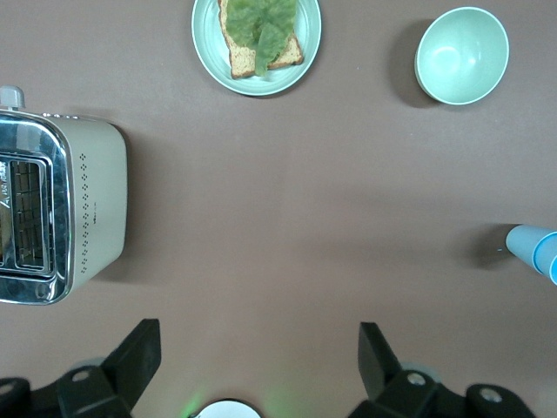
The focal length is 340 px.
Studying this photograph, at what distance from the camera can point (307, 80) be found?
0.554 metres

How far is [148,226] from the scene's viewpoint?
607 mm

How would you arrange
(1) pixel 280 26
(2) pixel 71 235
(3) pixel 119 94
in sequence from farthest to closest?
1. (3) pixel 119 94
2. (1) pixel 280 26
3. (2) pixel 71 235

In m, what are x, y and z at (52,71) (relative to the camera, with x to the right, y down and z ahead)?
(-0.376, -0.232, 0.550)

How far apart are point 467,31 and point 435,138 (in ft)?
0.541

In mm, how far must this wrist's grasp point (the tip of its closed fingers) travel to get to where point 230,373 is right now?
577

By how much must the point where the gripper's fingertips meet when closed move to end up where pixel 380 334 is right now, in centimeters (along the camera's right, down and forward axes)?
(5.1, -1.2, -2.7)

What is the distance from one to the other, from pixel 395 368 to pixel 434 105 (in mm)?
549

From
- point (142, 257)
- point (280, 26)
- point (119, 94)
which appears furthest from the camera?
point (142, 257)

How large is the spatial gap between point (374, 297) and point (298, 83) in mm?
410

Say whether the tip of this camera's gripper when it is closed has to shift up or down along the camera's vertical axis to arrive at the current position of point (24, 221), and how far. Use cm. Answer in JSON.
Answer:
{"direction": "up", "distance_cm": 5.1}

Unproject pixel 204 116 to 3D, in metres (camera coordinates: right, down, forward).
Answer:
(-0.128, -0.162, 0.566)

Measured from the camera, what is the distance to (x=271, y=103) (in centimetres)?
56.1

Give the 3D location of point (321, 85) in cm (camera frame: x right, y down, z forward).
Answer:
(6.7, -21.0, 55.6)

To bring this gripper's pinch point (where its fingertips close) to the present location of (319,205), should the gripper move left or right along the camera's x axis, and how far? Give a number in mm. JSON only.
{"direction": "right", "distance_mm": 79}

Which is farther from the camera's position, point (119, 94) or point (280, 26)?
point (119, 94)

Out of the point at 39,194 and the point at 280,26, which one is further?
the point at 280,26

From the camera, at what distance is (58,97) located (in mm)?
558

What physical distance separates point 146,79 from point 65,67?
133 millimetres

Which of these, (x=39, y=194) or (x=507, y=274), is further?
(x=507, y=274)

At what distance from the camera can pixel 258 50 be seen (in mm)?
508

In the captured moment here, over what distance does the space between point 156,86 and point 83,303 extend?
0.426 meters

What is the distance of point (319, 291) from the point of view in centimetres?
63.4

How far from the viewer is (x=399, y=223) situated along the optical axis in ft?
1.987

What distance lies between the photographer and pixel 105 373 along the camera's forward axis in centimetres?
11.5

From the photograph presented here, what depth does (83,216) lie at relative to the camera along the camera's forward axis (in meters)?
0.450

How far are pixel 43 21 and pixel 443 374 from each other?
95.4 centimetres
